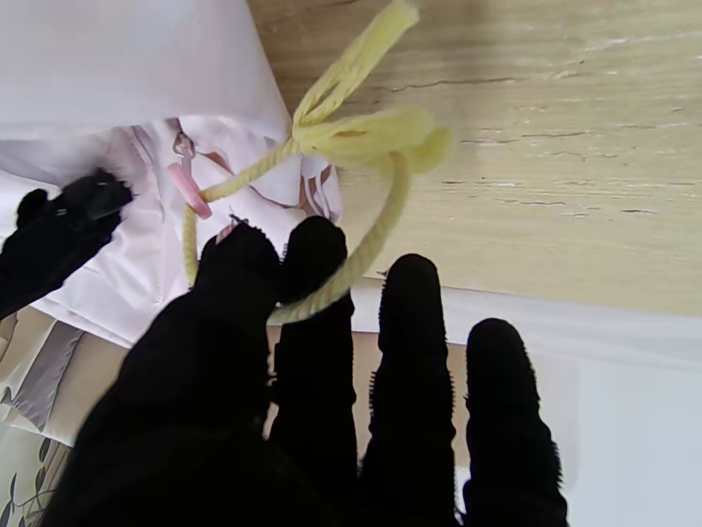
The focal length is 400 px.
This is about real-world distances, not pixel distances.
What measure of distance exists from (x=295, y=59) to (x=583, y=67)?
101 millimetres

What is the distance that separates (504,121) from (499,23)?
0.050m

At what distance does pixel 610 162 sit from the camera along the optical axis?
18.4 cm

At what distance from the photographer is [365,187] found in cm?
26.5

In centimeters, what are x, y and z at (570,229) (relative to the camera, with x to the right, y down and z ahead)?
(13.3, -2.1, 25.5)

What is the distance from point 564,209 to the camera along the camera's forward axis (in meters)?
0.232

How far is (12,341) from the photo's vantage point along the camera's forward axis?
785 mm

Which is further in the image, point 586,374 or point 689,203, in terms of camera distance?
point 586,374

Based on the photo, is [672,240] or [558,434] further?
[558,434]

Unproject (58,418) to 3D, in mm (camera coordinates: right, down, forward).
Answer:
(-456, 241, 579)

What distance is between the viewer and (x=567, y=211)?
0.233 metres

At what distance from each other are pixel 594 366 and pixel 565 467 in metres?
0.094

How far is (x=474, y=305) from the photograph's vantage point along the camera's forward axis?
1.428ft

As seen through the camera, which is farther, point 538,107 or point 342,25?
point 538,107

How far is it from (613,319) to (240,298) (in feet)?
1.366

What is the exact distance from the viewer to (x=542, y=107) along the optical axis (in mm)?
159

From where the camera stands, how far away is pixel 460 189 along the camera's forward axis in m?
0.233
